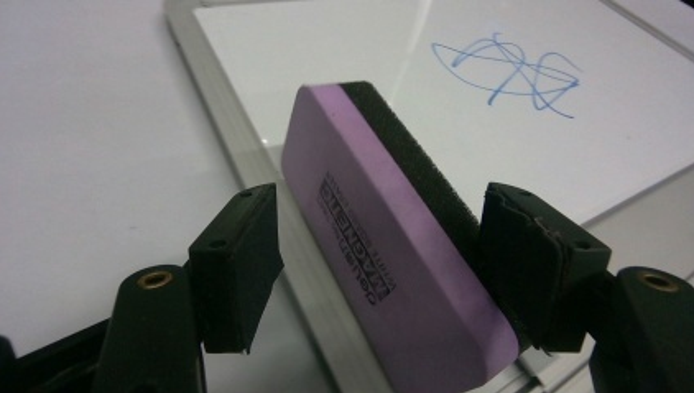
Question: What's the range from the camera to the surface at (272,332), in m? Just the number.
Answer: 0.133

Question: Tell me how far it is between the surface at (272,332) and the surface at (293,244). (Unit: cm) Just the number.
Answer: 3.5

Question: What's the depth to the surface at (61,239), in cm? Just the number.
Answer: 14.0

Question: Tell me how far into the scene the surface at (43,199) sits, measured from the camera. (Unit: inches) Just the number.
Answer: 5.8

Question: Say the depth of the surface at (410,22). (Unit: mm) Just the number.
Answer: 276

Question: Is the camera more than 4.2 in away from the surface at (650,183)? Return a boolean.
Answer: true

